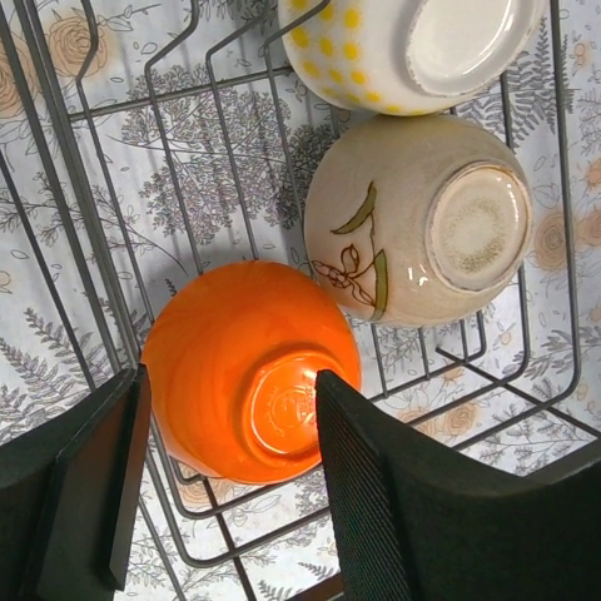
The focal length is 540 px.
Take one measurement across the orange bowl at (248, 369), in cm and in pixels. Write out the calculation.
True size ≈ 10.6 cm
Opposite edges: (195, 471), (300, 271)
Size in pixels = √((300 - 195)² + (471 - 271)²) = 226 px
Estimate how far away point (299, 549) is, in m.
0.36
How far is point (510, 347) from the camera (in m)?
0.38
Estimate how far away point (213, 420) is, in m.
0.23
